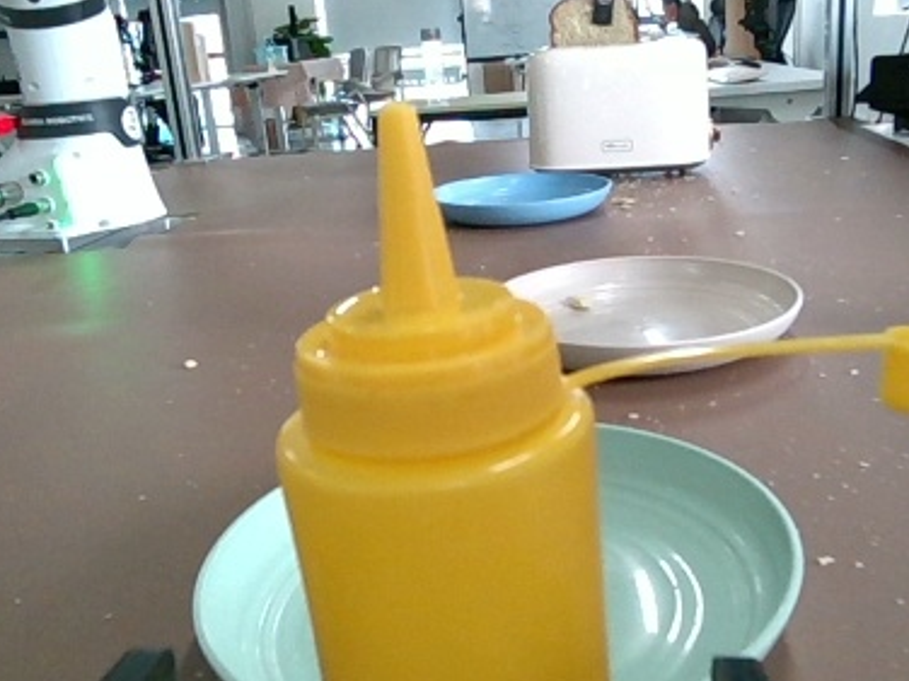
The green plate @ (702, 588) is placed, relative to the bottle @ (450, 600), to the right in this shot.
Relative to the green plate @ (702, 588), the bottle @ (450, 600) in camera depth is closer.
